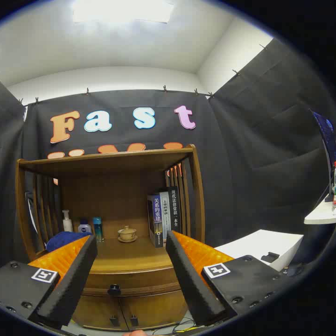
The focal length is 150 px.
| viewer distance to point (89,76) (metres) | 2.006 |
| the cabinet located at (111,219) distance to camera (metres) | 0.750 |
| range to point (208,136) (metres) | 1.670 |
| viewer distance to the blue cloth located at (64,240) (metres) | 0.475 |
